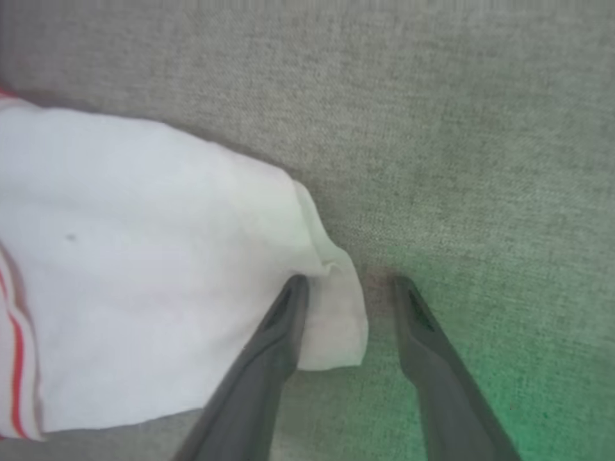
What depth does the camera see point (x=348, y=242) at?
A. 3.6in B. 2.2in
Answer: A. 3.6in
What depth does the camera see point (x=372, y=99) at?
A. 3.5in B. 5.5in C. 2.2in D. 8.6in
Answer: A. 3.5in
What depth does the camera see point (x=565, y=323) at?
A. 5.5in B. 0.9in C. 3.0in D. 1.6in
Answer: C. 3.0in
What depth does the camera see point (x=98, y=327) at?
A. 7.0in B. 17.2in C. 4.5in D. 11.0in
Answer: C. 4.5in
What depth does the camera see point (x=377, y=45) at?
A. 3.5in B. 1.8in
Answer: A. 3.5in
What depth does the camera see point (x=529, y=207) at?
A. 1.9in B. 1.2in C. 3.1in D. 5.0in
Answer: C. 3.1in
